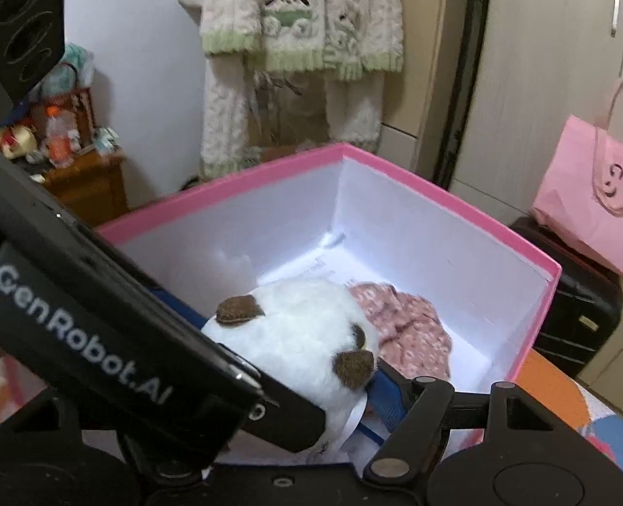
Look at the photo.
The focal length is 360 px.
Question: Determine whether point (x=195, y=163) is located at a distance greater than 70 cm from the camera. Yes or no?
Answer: Yes.

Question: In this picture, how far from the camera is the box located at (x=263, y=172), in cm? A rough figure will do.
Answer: Approximately 26 cm.

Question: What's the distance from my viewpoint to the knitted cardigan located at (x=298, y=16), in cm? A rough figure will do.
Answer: Approximately 72 cm.

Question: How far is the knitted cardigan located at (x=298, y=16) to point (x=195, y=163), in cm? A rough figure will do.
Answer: Approximately 93 cm.

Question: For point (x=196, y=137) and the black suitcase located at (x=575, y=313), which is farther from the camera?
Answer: Point (x=196, y=137).

